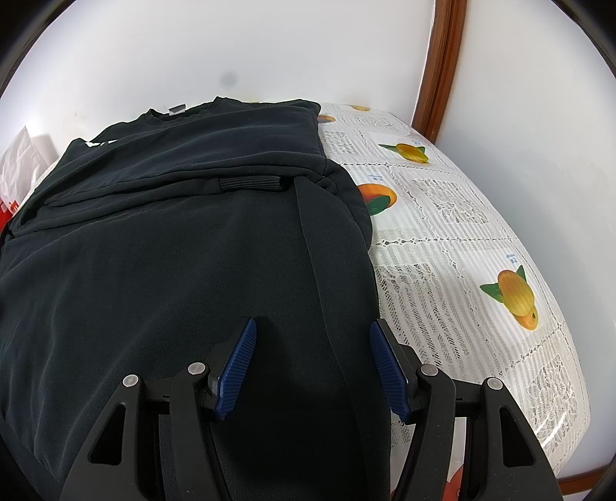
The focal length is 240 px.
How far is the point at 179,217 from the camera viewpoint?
0.15 m

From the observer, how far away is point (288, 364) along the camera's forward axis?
10.4cm

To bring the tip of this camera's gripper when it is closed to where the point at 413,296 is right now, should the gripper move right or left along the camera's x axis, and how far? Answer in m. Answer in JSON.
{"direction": "right", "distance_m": 0.066}

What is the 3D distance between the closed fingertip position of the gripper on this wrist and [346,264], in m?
0.04

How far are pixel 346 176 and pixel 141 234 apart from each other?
0.17 m

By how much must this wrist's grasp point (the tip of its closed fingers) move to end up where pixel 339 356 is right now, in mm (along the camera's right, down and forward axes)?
(12, 7, -25)

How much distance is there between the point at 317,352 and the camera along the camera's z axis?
0.354 feet

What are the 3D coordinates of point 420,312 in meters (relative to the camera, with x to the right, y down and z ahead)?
(0.070, 0.033, 0.140)

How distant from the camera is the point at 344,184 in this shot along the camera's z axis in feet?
0.60

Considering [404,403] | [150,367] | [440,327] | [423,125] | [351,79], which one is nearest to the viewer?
[404,403]

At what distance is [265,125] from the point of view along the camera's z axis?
243 millimetres

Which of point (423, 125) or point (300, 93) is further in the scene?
point (423, 125)

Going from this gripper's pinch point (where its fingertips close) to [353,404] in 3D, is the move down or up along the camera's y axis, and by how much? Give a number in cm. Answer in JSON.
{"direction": "down", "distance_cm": 2.7}

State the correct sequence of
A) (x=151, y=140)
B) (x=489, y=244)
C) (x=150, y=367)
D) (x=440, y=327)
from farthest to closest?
1. (x=151, y=140)
2. (x=489, y=244)
3. (x=440, y=327)
4. (x=150, y=367)

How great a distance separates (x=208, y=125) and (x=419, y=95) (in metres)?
0.50

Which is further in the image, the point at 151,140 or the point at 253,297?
the point at 151,140

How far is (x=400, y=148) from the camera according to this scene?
30.2 cm

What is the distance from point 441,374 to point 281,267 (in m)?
0.10

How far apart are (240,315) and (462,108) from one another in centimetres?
56.7

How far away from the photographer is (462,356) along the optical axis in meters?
0.12

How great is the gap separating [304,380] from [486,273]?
0.17 metres

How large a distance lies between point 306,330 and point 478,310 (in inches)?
5.08

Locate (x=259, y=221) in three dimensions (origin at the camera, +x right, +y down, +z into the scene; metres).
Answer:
(-0.036, -0.027, 0.158)

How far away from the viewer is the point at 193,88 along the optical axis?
0.36 m

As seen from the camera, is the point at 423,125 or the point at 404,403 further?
the point at 423,125

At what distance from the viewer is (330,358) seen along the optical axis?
0.11m

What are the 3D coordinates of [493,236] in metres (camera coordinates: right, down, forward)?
(0.195, -0.027, 0.201)
